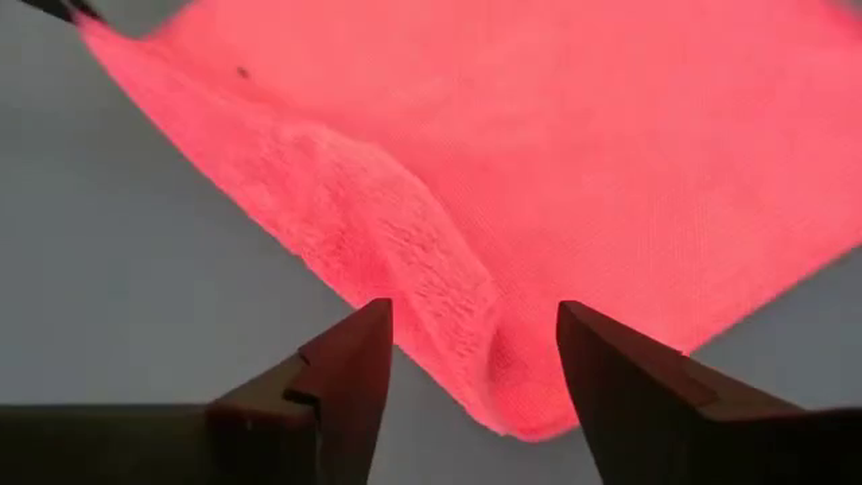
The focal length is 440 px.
Lining my fingers up with the pink towel at x=566, y=175 takes a sideways move of four centimetres right.
Ignoring sideways offset, the pink towel at x=566, y=175 is ahead of the fingertips along the approach axis by eight centimetres.
In the wrist camera image, the vertical offset of the pink towel at x=566, y=175 from the gripper's pointing line is two centimetres up.
